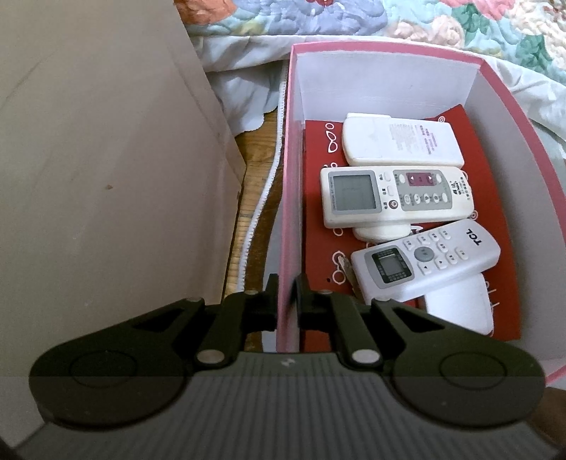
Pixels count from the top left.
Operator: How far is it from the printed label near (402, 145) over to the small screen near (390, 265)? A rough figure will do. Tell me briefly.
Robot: Straight line: 11cm.
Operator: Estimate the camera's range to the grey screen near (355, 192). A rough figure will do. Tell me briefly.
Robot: Somewhere near 21cm.
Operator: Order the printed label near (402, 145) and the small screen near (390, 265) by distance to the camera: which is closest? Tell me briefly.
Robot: It looks like the small screen is nearer.
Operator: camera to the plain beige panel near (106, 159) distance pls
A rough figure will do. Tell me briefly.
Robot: It's roughly 10cm from the lens.
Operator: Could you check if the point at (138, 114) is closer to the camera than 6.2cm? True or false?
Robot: false
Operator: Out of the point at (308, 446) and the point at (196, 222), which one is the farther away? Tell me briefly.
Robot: The point at (196, 222) is the more distant one.
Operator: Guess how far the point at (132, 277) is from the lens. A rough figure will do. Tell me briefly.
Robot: Estimated at 12cm.
